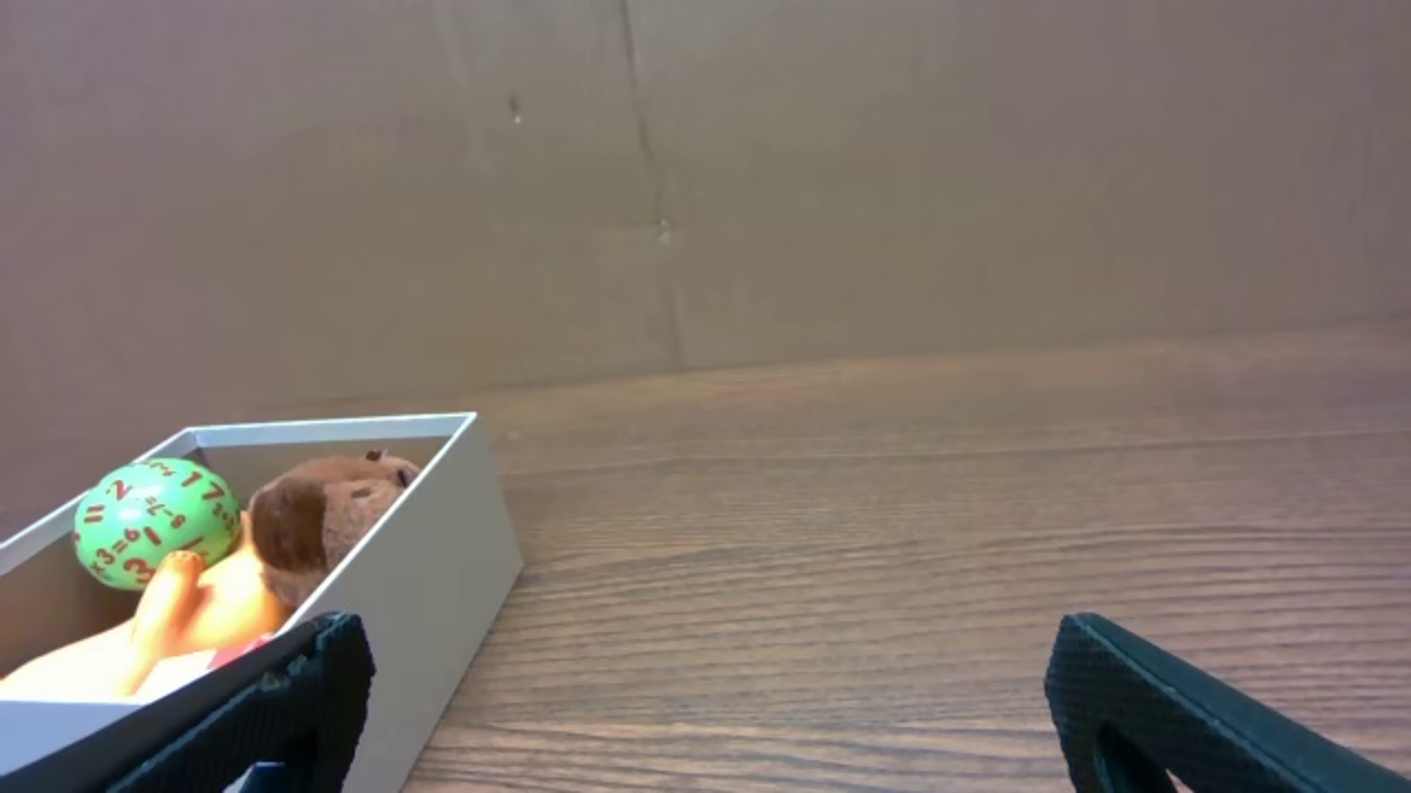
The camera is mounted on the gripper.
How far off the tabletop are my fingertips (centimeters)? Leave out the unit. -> 18.7
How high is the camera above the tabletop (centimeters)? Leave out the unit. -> 25.9
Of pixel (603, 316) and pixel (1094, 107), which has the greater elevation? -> pixel (1094, 107)
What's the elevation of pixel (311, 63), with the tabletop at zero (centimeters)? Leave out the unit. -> 29.3
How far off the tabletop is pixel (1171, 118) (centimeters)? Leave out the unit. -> 17.2
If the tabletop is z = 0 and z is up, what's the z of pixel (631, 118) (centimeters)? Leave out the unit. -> 22.0
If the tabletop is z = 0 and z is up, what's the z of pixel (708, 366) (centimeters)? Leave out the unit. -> 0.0
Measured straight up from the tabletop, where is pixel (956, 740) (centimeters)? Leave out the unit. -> 0.0
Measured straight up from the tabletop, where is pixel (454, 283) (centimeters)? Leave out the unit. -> 10.3
